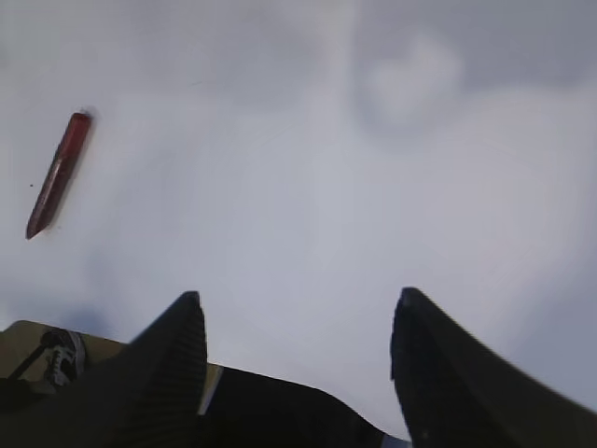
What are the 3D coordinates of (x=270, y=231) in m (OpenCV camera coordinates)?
(-0.020, 0.016, 0.300)

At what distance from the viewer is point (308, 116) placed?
0.263m

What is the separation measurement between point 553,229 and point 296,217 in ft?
0.465

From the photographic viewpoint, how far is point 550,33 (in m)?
0.204

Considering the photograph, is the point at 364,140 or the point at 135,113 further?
the point at 135,113

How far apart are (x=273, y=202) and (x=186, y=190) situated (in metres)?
0.068

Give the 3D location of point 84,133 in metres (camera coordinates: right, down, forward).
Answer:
(-0.156, -0.053, 0.332)

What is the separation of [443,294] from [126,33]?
0.254 meters

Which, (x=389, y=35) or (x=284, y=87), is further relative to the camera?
(x=284, y=87)

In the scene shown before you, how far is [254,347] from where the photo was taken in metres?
0.339

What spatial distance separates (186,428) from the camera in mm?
102

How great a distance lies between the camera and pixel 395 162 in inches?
9.91

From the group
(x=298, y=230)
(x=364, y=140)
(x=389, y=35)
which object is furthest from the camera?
(x=298, y=230)

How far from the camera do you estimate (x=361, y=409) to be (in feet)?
1.037

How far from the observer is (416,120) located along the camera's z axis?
0.240m

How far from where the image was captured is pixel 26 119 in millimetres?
359

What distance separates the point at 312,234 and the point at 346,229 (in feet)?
0.076

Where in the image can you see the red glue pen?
(59, 175)
